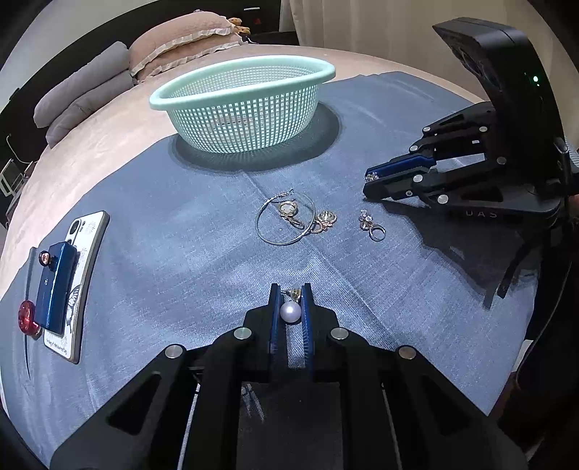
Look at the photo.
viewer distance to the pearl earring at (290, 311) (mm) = 115
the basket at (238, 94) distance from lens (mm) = 138
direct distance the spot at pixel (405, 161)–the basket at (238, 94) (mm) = 135
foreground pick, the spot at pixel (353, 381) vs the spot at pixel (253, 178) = spot at pixel (353, 381)
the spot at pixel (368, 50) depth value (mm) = 957
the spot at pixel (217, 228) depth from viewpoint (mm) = 165
